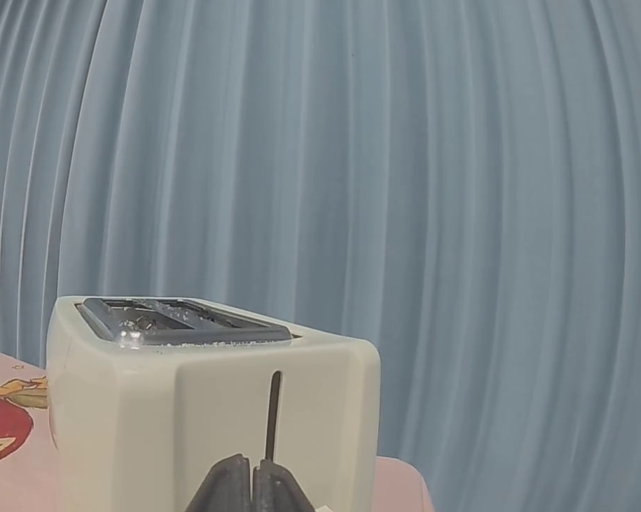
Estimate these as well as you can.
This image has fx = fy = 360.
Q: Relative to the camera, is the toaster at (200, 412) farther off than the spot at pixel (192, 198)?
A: nope
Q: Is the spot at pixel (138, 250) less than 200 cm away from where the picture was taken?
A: yep
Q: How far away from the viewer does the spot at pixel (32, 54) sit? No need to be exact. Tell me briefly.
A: Around 119 cm.
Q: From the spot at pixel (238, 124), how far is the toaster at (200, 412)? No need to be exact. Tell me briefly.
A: I get 95 cm.
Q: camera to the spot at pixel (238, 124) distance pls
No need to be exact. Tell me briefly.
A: Depth: 94 cm.
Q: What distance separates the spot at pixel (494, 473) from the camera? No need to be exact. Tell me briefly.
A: The depth is 79 cm.
